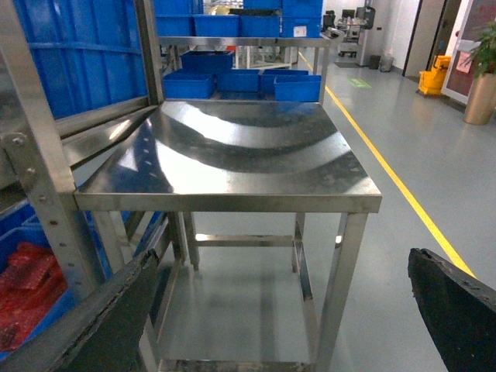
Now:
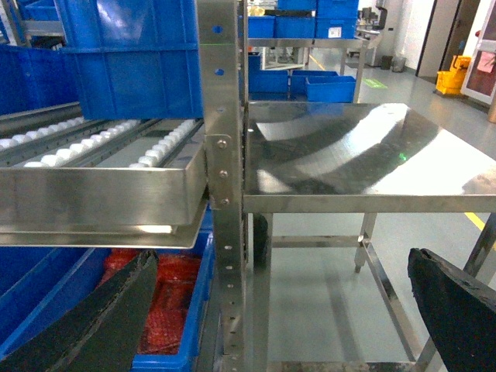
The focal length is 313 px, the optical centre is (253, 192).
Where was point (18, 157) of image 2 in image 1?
out of view
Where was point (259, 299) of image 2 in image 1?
hidden
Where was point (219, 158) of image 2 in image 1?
[22, 156]
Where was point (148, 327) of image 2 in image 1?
[19, 324]
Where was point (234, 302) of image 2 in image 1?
hidden
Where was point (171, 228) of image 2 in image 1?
out of view
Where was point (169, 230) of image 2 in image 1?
out of view
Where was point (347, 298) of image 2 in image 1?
[278, 298]
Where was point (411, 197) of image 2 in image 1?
[243, 196]
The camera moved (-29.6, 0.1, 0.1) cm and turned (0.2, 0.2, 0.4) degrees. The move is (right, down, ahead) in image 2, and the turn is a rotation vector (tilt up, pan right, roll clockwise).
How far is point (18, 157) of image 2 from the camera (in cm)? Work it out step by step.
In image 1: out of view, so can't triangulate
Estimated depth ~ 57.1 cm
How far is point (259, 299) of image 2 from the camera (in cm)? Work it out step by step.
In image 1: hidden, so can't triangulate
Estimated depth ~ 68.2 cm
